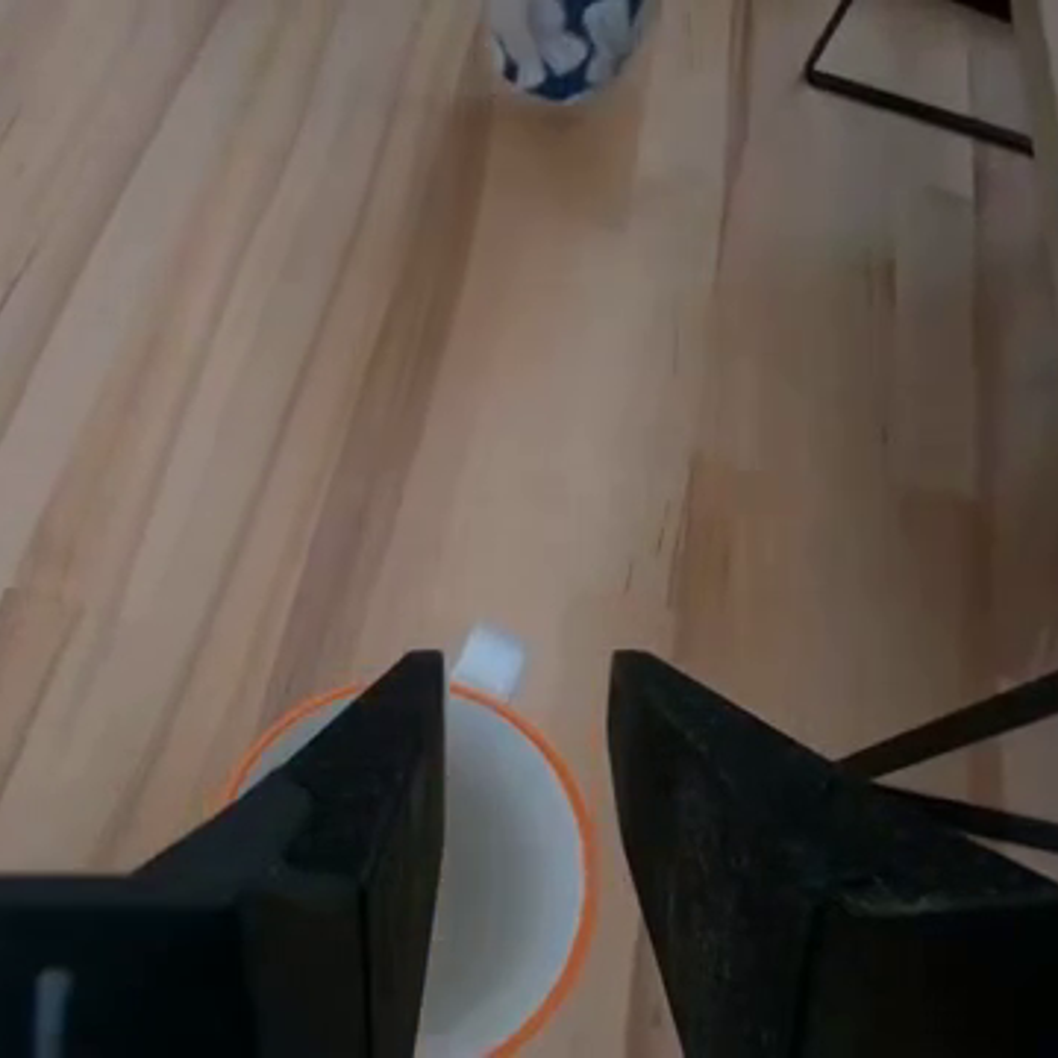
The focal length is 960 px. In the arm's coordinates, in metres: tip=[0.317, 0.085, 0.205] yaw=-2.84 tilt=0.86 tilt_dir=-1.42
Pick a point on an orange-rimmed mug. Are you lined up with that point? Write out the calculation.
Orange-rimmed mug: at (512, 927)
Where the gripper would land, going straight down: (369, 926)
Offset right in the picture ≈ 0.023 m
Offset up in the picture ≈ -0.009 m
Picture right, in the arm's axes = (cos(yaw), sin(yaw)) = (cos(-2.84), sin(-2.84)) = (-0.955, -0.297)
Picture up, in the arm's axes = (-sin(yaw), cos(yaw)) = (0.297, -0.955)
Move = offset right * picture right + offset up * picture up = 0.023 * (-0.955, -0.297) + (-0.009) * (0.297, -0.955) = (-0.025, 0.002) m
Target = tip + move = (0.317, 0.085) + (-0.025, 0.002) = (0.292, 0.087) m
Length of the move = sqrt((-0.025)^2 + 0.002^2) = 0.025 m
Lined up (within 0.02 m)? 0.025 >= 0.02, so no
